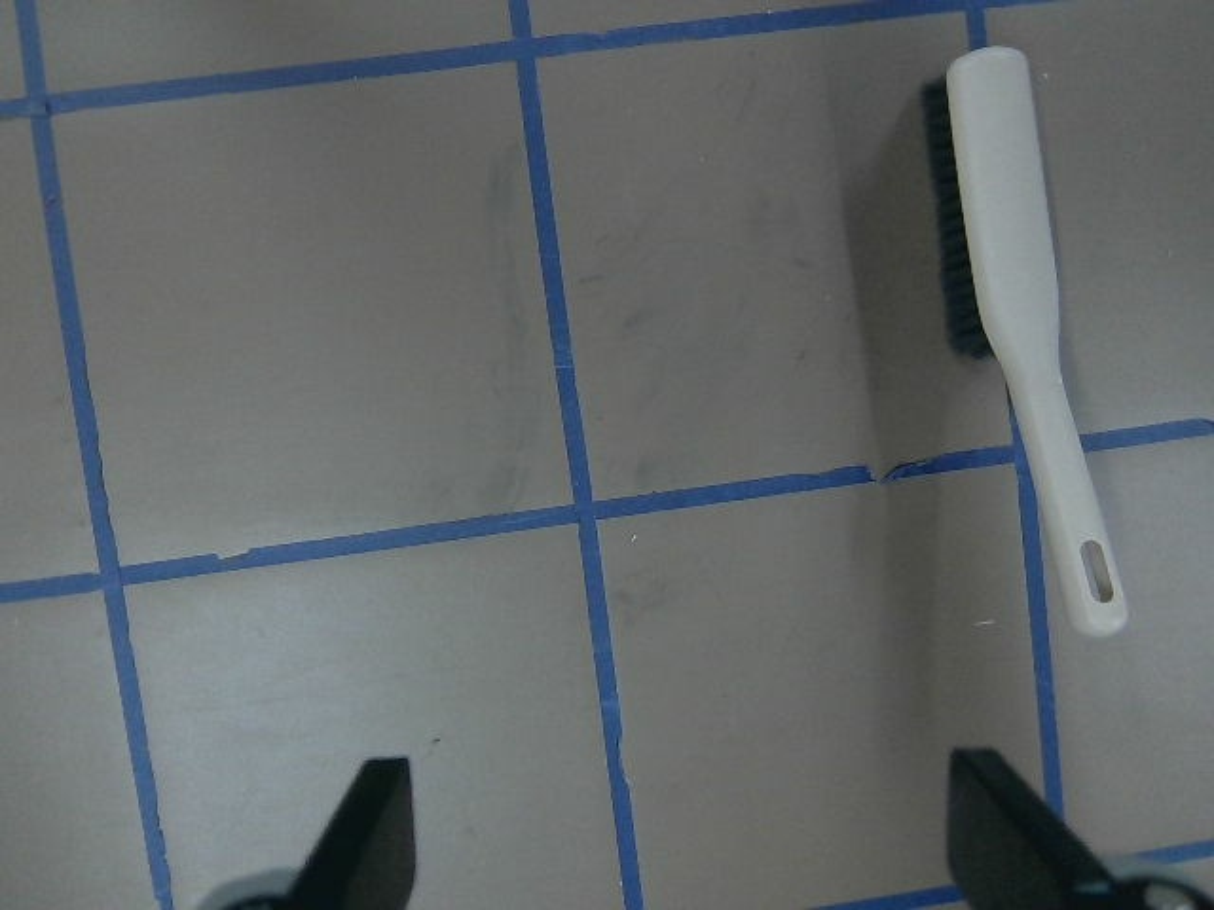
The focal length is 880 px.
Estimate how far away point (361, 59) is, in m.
0.445
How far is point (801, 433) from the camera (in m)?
0.469
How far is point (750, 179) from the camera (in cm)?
46.0
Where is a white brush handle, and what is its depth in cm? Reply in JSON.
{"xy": [993, 114], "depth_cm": 41.8}
